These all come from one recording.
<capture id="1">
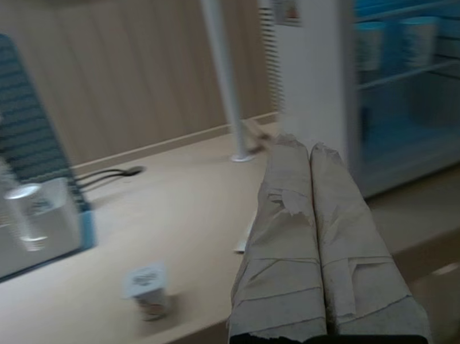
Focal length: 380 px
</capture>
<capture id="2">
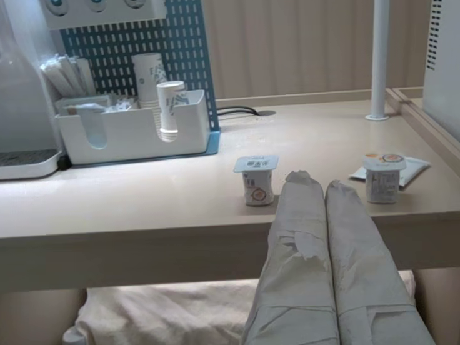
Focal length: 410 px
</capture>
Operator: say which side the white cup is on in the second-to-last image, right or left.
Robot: right
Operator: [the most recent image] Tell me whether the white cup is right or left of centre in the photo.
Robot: left
